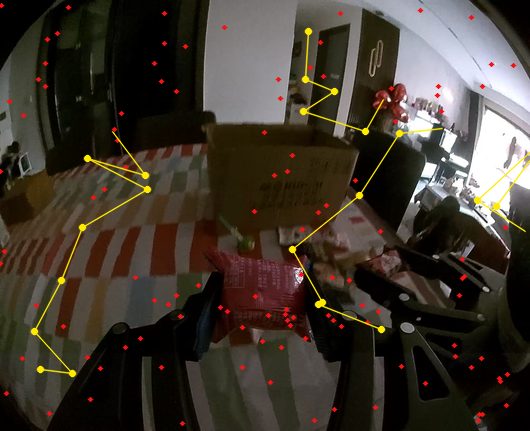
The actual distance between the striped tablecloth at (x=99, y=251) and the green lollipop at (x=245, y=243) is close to 10.4 inches.
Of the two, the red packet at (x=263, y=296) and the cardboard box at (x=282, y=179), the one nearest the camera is the red packet.
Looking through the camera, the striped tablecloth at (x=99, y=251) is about 10.8 inches away.
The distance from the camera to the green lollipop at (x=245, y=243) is 11.8 inches.
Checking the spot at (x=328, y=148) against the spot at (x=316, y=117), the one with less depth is the spot at (x=328, y=148).
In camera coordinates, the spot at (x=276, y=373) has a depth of 7.0 inches.
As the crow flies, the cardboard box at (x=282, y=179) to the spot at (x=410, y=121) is 135.5 inches.
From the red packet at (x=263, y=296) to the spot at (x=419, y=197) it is 88.9 inches.
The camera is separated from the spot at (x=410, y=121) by 90.1 inches.
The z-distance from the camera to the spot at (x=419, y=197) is 64.3 inches.
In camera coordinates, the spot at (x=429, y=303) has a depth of 9.5 inches.
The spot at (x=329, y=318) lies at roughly 2.9 inches from the camera.
